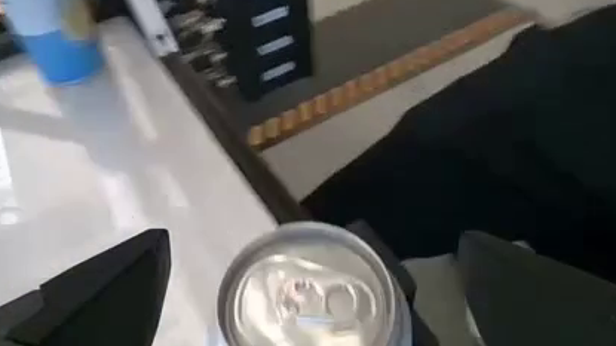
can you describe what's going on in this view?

a drink can is seen from above between two dark gripper fingers, near the edge of a shiny pale surface. in the blurry background there's a large black shape on the right, plus a dark boxy item and a ridged strip further back.

Going by depth from the camera, is the spot at column 23, row 11 the nearer one relative to the silver can at column 310, row 325? Format: JSON

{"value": false}

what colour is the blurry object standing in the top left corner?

it's mostly blue.

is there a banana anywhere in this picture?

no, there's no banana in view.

Is it the spot at column 193, row 109 or the spot at column 6, row 242 that's farther from the camera? Format: JSON

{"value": "spot at column 193, row 109"}

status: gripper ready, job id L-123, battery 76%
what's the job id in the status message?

the job id is L-123.

